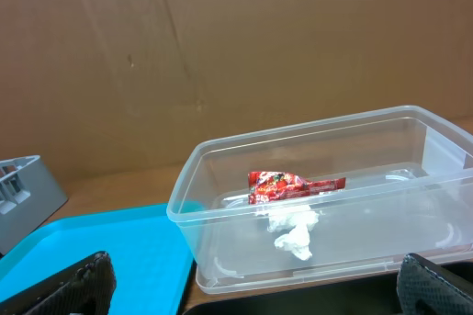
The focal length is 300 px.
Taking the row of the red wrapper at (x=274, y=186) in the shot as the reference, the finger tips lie below it.
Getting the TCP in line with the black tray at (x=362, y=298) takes 0.09 m right and 0.14 m down.
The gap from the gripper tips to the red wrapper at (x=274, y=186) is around 0.32 m.
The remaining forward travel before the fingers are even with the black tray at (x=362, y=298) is 0.11 m.
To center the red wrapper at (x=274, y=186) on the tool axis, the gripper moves 0.03 m right and 0.14 m down.
